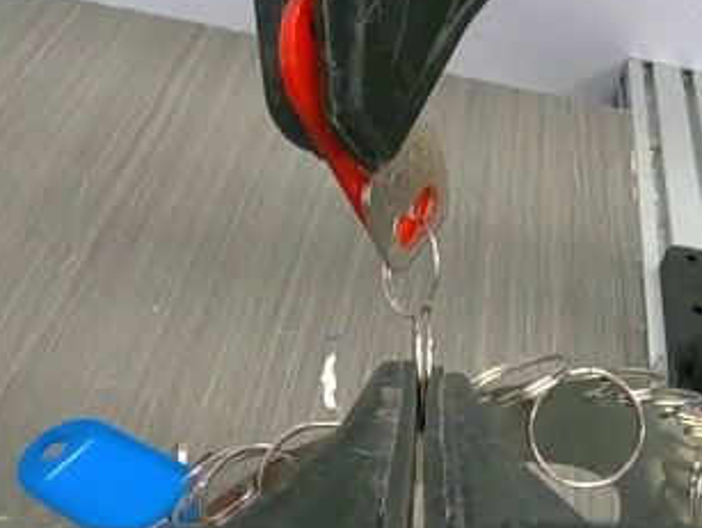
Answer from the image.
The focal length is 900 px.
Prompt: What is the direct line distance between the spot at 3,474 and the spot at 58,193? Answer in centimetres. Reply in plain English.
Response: The Euclidean distance from the spot at 3,474 to the spot at 58,193 measures 17.3 cm.

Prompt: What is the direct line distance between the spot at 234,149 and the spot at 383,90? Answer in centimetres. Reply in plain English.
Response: The Euclidean distance from the spot at 234,149 to the spot at 383,90 measures 41.5 cm.

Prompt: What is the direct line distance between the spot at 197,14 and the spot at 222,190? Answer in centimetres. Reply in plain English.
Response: The Euclidean distance from the spot at 197,14 to the spot at 222,190 measures 23.1 cm.

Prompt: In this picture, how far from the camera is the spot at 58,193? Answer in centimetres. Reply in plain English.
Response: Measured from the camera, the spot at 58,193 is 49.0 cm away.

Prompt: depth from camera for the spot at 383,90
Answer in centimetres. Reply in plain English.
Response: The camera sees the spot at 383,90 at a depth of 12.6 cm.

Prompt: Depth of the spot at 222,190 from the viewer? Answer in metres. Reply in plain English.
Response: The distance between the lens and the spot at 222,190 is 0.504 m.

